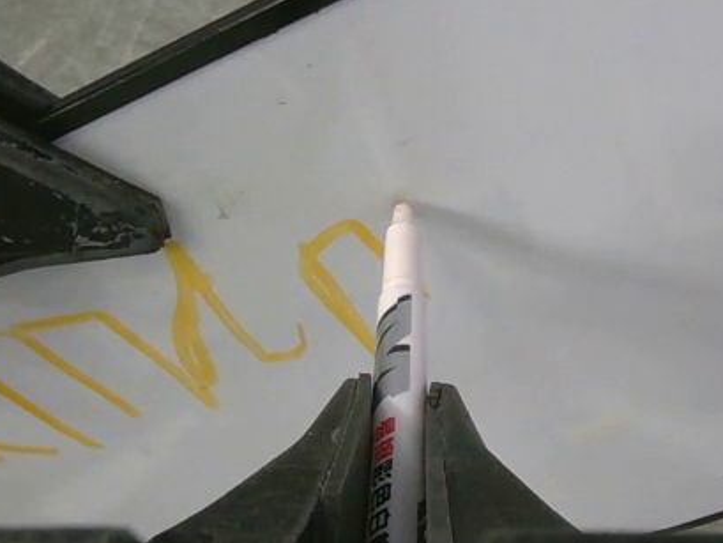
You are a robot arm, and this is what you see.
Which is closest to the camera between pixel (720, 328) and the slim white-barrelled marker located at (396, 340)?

It's the slim white-barrelled marker located at (396, 340).

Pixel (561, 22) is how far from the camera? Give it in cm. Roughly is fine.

I'd estimate 15 cm.

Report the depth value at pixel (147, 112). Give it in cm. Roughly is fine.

Looks like 16 cm.

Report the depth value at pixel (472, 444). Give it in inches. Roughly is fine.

Estimated at 4 in.

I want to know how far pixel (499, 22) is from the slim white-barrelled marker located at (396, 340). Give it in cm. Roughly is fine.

Around 7 cm.

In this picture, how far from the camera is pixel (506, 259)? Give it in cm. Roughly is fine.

It's roughly 20 cm from the lens.

